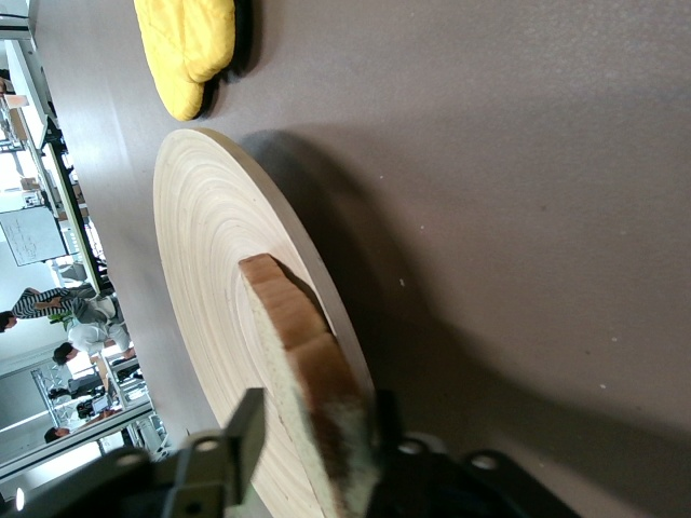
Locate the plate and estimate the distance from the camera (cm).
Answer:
(206, 248), 32.6 cm

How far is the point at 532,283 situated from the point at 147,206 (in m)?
0.555

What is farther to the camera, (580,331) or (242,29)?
(242,29)

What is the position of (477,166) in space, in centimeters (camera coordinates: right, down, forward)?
(4.3, -3.1, 13.9)

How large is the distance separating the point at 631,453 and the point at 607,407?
0.048 ft

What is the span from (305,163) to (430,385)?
128 mm

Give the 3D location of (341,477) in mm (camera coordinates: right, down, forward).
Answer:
(-2, 74, 142)

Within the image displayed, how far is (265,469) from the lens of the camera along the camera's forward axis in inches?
13.47

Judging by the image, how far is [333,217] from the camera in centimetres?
21.5

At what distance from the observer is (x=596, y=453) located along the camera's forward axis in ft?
0.438

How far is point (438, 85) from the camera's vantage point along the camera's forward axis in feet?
0.465

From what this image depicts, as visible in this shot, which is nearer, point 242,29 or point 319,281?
point 319,281

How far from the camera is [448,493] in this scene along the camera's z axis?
10.4 centimetres

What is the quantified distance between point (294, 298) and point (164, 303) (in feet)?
1.867

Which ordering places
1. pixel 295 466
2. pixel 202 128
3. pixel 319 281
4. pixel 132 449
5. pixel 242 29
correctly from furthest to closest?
pixel 295 466
pixel 242 29
pixel 202 128
pixel 319 281
pixel 132 449

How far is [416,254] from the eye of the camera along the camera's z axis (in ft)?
0.569

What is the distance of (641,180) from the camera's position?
0.336ft

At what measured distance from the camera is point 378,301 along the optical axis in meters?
0.204
